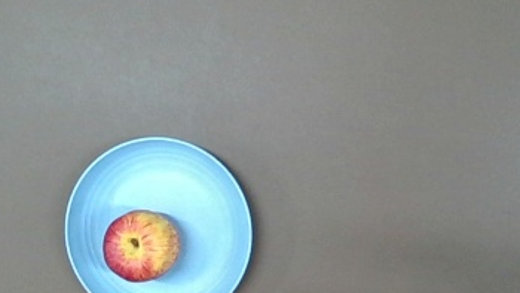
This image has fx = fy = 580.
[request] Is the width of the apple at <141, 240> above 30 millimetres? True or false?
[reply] True
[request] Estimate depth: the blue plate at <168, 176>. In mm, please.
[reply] I'd say 611 millimetres.
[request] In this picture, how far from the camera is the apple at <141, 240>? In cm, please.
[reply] Roughly 55.9 centimetres.
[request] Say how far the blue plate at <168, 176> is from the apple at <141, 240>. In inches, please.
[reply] approx 3.3 inches
